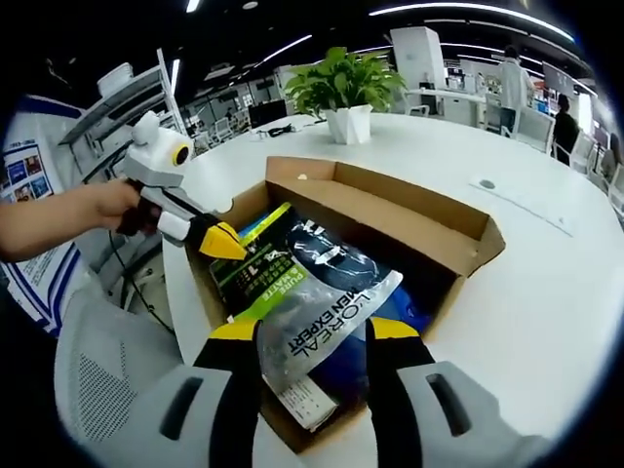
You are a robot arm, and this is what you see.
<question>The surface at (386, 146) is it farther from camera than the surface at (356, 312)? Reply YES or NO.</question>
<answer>YES</answer>
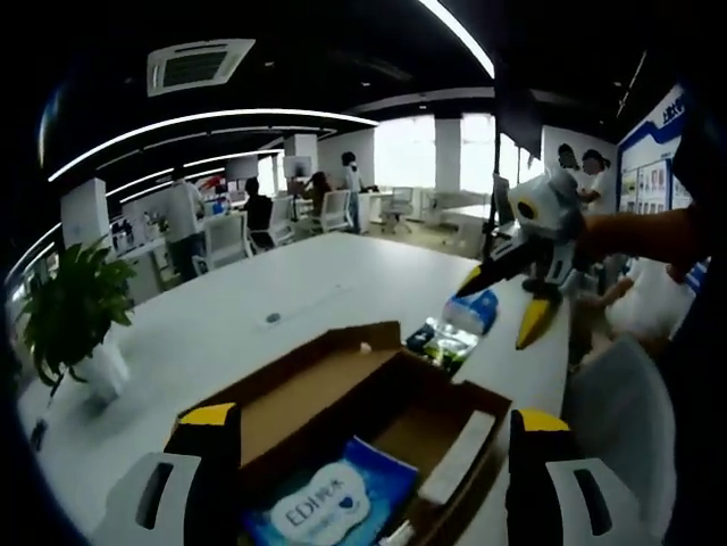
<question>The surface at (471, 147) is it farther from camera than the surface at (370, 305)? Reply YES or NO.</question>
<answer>YES</answer>
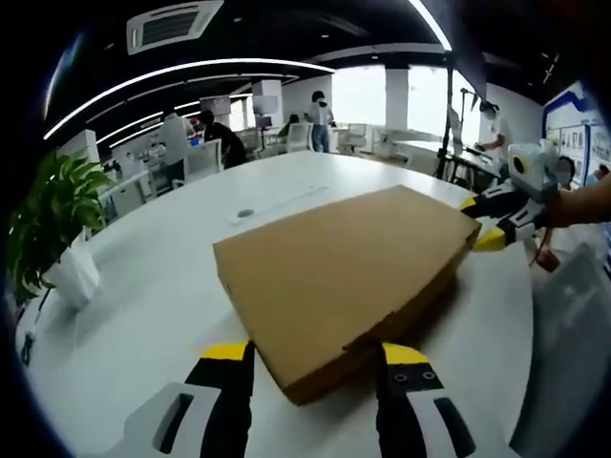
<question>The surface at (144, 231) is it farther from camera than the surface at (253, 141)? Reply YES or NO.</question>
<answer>NO</answer>
